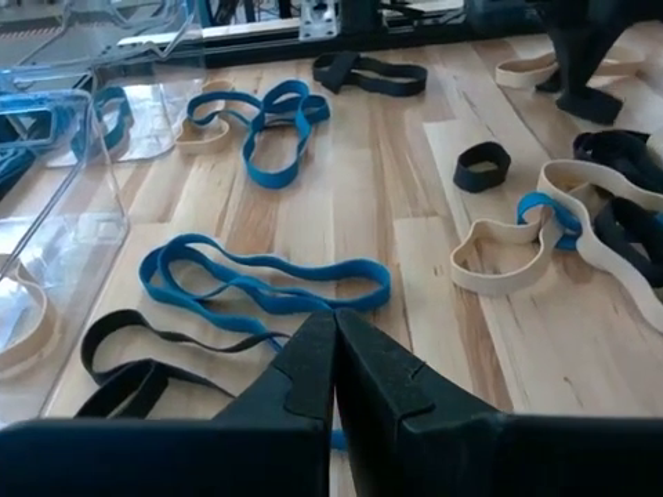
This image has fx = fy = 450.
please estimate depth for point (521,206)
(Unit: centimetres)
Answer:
31
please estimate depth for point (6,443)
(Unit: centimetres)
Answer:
3
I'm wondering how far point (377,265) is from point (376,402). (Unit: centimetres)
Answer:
22
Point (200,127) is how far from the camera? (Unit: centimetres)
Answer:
46
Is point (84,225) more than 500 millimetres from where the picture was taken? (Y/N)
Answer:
N.
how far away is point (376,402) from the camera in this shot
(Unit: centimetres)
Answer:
7
